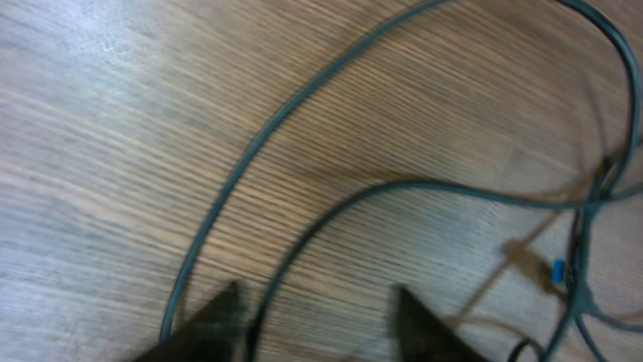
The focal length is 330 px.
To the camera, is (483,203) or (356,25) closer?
(356,25)

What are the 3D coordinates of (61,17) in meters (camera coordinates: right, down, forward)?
(-0.085, -0.054, 0.106)

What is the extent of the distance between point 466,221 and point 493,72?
6.8 cm

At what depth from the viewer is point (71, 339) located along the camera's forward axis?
0.124 meters

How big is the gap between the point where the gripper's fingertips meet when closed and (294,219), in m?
0.045

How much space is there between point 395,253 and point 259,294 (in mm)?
62

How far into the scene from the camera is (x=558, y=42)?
146 millimetres

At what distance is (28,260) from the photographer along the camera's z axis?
0.116 metres

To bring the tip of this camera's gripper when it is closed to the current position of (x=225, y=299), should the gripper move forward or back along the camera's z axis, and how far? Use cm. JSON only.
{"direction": "back", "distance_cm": 1.7}

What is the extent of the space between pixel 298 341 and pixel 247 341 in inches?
0.88

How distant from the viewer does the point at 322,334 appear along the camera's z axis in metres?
0.146

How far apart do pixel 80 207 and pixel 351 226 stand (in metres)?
0.103

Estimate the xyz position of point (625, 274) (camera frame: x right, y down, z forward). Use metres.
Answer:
(0.169, 0.051, 0.180)

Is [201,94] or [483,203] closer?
[201,94]

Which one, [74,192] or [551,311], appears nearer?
[74,192]

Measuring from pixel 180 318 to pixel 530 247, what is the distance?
167 millimetres

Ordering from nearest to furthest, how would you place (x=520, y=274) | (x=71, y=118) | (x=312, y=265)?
(x=71, y=118), (x=312, y=265), (x=520, y=274)

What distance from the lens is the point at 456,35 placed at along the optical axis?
0.136 meters

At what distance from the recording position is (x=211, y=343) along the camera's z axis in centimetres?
6.5

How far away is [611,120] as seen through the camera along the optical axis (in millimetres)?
160

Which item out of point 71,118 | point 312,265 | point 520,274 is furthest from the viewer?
point 520,274

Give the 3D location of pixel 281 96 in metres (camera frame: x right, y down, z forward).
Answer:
(-0.016, -0.033, 0.125)

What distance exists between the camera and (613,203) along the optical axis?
0.169 m

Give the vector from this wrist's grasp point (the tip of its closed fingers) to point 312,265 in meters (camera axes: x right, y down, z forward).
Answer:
(-0.003, 0.002, 0.044)

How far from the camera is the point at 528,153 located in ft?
0.502

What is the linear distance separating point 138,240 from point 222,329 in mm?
71

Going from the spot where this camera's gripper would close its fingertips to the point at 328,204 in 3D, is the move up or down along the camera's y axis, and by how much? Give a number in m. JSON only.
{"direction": "up", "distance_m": 0.024}
